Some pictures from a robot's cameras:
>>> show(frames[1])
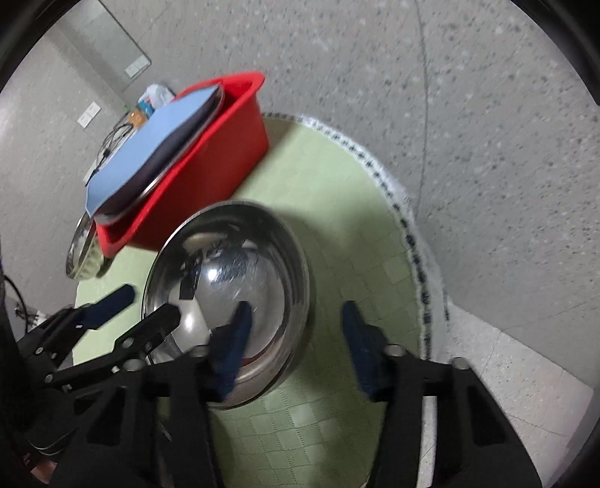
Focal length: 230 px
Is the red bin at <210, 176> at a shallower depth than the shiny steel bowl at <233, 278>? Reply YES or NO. NO
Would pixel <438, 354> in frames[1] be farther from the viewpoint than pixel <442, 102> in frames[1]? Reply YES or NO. NO
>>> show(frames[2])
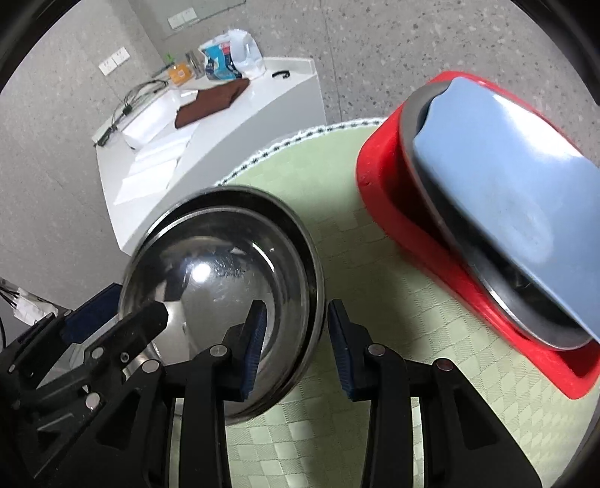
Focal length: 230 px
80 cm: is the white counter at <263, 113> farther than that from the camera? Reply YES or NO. NO
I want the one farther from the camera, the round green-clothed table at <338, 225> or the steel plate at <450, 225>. the round green-clothed table
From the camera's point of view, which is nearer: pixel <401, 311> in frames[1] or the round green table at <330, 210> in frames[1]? pixel <401, 311> in frames[1]
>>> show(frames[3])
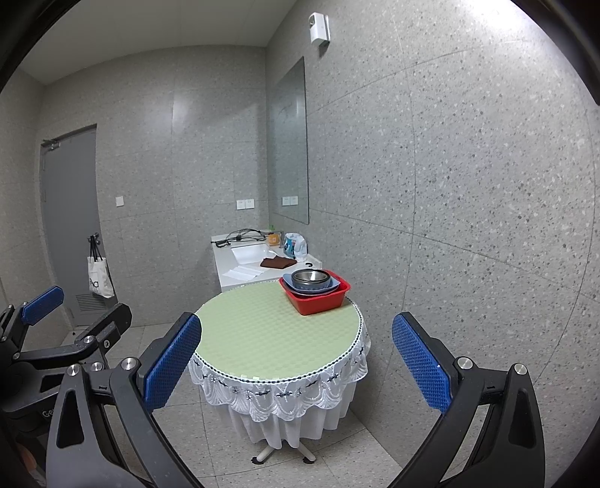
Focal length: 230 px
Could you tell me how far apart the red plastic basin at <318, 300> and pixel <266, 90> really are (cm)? 212.9 cm
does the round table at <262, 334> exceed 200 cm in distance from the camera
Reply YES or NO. NO
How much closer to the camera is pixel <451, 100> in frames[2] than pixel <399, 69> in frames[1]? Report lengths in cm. 12.8 cm
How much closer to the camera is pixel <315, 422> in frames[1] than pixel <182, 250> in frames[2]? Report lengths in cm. 4.1 cm
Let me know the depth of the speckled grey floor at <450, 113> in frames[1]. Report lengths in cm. 23.4 cm
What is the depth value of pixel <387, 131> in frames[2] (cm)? 11.0 cm
